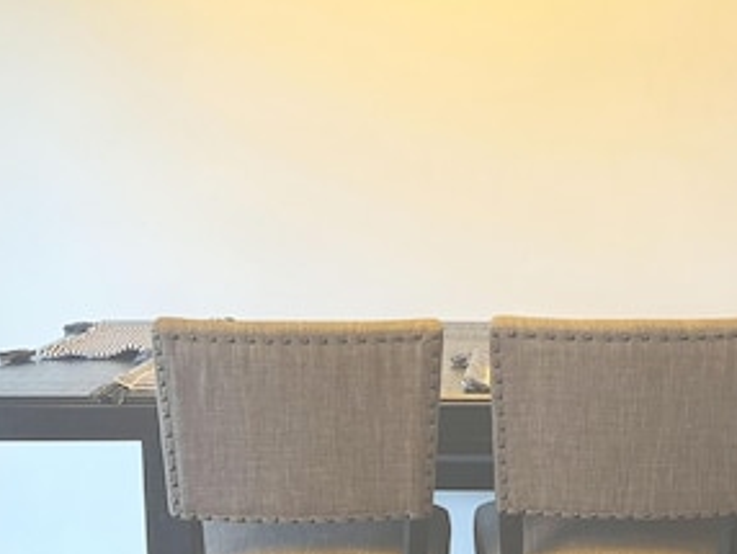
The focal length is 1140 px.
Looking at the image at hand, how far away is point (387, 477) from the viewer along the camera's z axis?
1.97 metres

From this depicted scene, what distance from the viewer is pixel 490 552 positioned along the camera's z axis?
2.21 m

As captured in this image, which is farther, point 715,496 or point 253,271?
point 253,271

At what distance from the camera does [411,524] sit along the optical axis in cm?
204

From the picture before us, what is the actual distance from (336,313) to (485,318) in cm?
41

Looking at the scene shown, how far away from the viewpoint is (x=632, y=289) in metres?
3.10

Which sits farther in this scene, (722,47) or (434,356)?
(722,47)

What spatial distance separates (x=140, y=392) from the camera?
7.33 feet

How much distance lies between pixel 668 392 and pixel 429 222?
133 centimetres

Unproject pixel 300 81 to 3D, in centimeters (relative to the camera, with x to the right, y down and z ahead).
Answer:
(-18, -53, 312)

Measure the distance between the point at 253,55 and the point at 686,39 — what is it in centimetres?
117

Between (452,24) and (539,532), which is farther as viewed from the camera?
(452,24)

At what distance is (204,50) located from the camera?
313cm

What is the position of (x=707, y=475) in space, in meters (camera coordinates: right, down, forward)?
(0.58, 0.34, 1.94)

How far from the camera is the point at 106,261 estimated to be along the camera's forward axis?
3.21 m

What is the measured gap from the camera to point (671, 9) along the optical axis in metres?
3.02

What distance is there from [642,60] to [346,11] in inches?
32.0

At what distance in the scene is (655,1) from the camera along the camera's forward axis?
3.02 m

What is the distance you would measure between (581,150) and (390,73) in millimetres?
560

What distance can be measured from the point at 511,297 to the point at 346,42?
2.72 ft

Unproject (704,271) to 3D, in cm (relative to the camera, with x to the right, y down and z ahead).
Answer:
(92, -1, 308)
